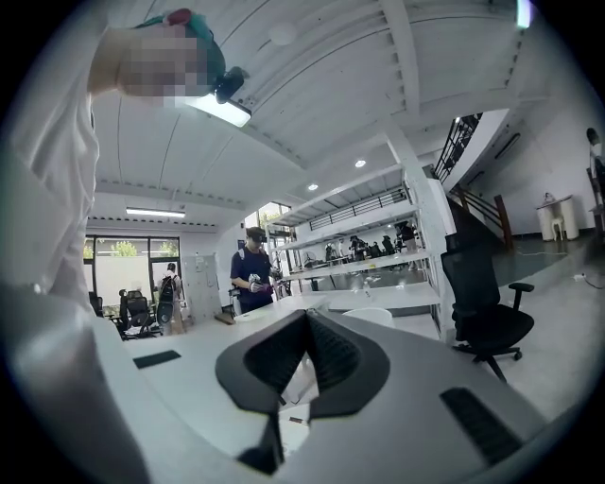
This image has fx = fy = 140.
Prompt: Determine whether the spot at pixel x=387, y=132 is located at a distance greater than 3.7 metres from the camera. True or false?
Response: False

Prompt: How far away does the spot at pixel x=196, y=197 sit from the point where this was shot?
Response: Depth: 2.52 metres.

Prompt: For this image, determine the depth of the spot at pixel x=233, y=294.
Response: Depth: 1.36 metres.

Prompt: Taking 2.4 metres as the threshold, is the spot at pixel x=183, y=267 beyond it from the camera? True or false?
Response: True

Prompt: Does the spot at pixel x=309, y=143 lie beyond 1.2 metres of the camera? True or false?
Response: True

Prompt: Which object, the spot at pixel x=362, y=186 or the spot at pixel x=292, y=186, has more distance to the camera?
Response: The spot at pixel x=292, y=186 lies farther out.

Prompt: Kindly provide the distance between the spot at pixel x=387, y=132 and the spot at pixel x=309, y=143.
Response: Approximately 1.13 metres.

